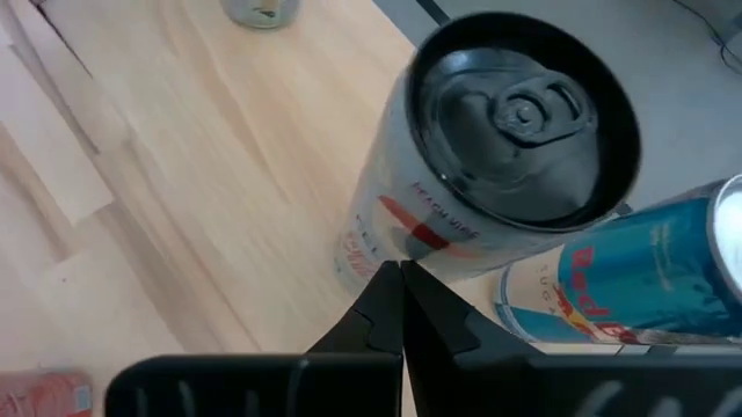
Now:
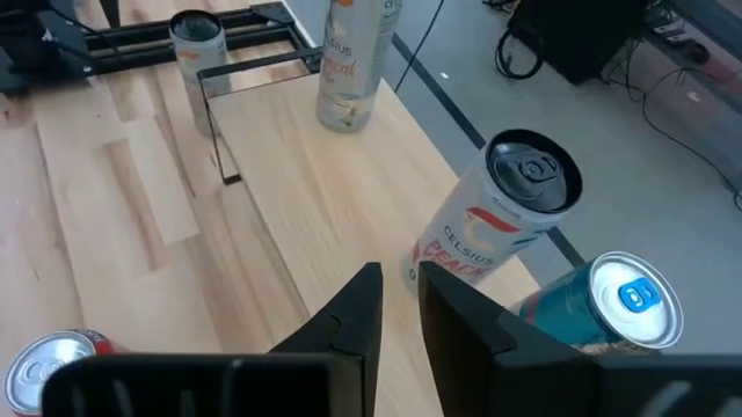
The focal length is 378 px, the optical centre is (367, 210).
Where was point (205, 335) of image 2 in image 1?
[154, 325]
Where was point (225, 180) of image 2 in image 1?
hidden
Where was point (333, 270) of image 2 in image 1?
[282, 238]
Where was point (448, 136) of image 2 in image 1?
[414, 23]
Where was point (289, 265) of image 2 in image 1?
[216, 244]
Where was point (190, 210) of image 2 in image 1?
[95, 170]
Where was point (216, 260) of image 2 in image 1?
[143, 229]
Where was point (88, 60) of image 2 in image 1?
out of view
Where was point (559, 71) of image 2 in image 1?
out of view
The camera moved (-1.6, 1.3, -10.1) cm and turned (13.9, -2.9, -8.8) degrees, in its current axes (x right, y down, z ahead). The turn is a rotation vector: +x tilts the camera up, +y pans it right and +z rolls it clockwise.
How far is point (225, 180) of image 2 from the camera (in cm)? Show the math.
In image 1: hidden, so can't triangulate
Depth ≈ 50.6 cm
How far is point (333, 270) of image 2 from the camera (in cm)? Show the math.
In image 1: (282, 238)
Lens distortion: small
With the camera's turn undone = (282, 238) rotated by (-13.9, 2.9, 8.8) degrees = (288, 320)
Parallax in y = 320 - 270 = 50 px
Pixels from centre = 320 - 210 = 110 px
Depth = (focal length × move down - pixels from centre × move ahead) / parallax = (378 × 1.3 - 110 × (-10.1)) / 50 = (491.4 - (-1111)) / 50 = 1602.4 / 50 = 32.0 cm
